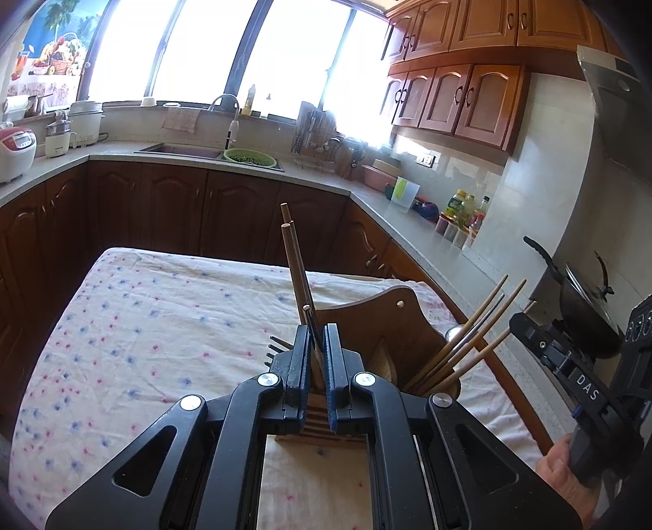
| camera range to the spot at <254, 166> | 113 cm. |
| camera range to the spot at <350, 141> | 145 cm. |
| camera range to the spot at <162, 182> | 99 cm. |
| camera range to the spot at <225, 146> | 142 cm. |
